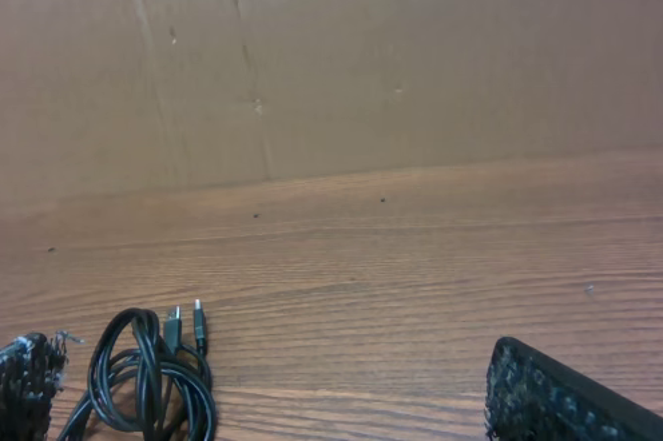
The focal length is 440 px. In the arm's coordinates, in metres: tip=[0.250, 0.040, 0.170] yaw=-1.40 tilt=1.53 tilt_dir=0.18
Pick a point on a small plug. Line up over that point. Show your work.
Small plug: pixel (201, 341)
Where the gripper would land: below the image
Error right in the image ≈ -0.098 m
Error up in the image ≈ 0.193 m
Image right, in the arm's axes = (cos(yaw), sin(yaw)) = (cos(-1.40), sin(-1.40)) = (0.170, -0.985)
Image up, in the arm's axes = (-sin(yaw), cos(yaw)) = (0.985, 0.170)
Move = error right × image right + error up × image up = -0.098 × (0.170, -0.985) + 0.193 × (0.985, 0.170) = (0.173, 0.129) m
Goal = tip + move = (0.250, 0.040) + (0.173, 0.129) = (0.423, 0.169) m
Distance to move = √(0.173² + 0.129²) = 0.216 m
Lined up to begin with (within 0.02 m)? 0.216 ≥ 0.02, so no
